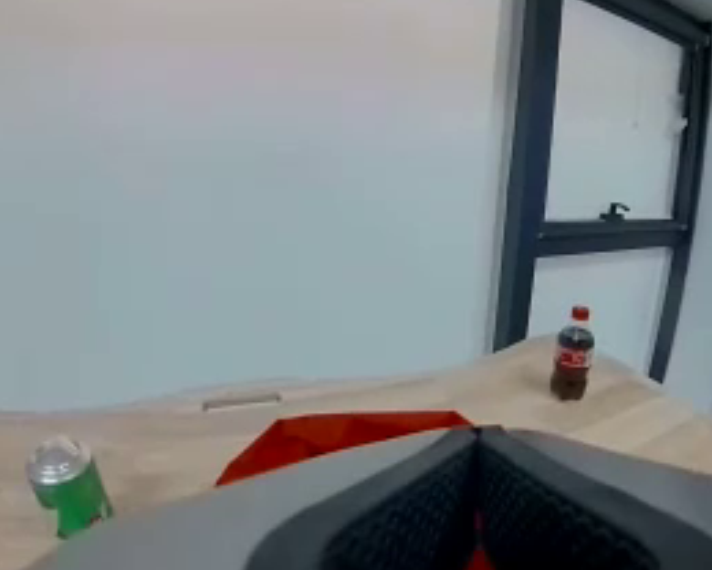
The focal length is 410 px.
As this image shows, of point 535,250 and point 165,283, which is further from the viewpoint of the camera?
point 535,250

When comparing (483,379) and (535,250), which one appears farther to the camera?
(535,250)

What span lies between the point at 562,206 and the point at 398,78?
0.648 meters

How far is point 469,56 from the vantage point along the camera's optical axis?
37.29 inches

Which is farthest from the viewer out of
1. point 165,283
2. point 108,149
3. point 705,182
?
point 705,182

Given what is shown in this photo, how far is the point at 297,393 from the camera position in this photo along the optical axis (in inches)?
27.17

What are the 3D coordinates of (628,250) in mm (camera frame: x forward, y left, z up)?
(1290, -984, 107)

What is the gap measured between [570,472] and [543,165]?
1.113 metres

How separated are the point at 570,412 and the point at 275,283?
0.698m

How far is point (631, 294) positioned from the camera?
53.75 inches

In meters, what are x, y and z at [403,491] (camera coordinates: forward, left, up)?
(0.084, -0.008, -0.044)

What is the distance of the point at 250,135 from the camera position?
88.8cm

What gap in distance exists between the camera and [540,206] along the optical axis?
1.056 m

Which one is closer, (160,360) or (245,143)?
(245,143)

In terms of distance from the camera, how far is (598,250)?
1203 mm

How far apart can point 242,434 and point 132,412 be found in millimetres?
186

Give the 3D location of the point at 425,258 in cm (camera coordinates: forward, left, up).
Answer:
(109.0, -18.2, 6.7)

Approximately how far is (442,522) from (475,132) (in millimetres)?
1075

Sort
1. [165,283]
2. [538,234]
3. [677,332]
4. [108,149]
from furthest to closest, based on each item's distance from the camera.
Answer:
[677,332] > [538,234] > [165,283] > [108,149]

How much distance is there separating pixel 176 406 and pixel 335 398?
0.247 metres

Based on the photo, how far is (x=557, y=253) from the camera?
115.1cm

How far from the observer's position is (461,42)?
0.930 meters

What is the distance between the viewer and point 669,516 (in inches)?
2.23
